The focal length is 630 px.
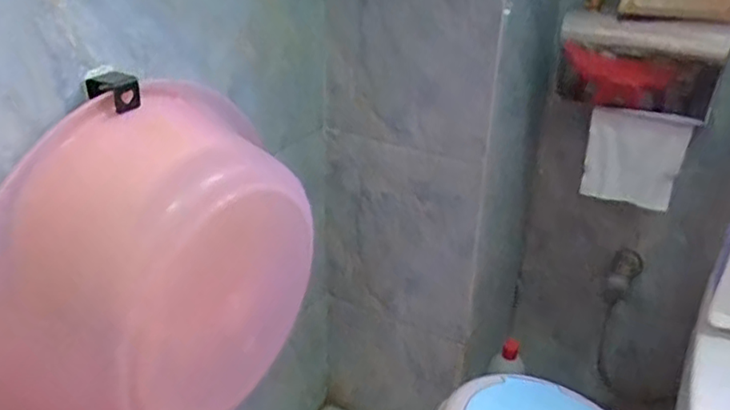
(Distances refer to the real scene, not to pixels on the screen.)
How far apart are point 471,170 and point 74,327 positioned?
0.532 meters

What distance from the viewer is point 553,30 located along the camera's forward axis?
3.072 ft

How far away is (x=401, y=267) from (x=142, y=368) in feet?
1.669

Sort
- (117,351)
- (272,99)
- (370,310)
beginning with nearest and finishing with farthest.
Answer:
(117,351)
(272,99)
(370,310)

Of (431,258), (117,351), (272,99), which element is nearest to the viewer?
(117,351)

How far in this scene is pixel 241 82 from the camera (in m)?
0.791

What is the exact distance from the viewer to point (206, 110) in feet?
2.181

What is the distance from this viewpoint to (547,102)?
0.958m

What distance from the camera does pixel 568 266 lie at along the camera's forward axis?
112.3 cm

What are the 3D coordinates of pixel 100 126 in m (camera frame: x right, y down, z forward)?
(-0.235, -0.070, 0.562)

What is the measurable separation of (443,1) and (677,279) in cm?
61.2

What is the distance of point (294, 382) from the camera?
105.6 cm

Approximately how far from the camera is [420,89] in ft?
2.939

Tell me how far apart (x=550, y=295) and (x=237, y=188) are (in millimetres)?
722

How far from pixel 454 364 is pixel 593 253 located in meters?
0.309

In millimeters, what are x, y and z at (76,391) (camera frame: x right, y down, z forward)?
(-246, 159, 538)

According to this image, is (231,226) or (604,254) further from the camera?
(604,254)

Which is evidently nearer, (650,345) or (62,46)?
(62,46)

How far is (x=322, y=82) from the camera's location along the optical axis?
93.5 centimetres

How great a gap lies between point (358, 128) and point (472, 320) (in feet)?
1.146

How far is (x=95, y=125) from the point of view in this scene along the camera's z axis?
56.0cm

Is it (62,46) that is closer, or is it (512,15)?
(62,46)

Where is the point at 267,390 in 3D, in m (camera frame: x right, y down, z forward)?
(-0.157, 0.300, 1.024)
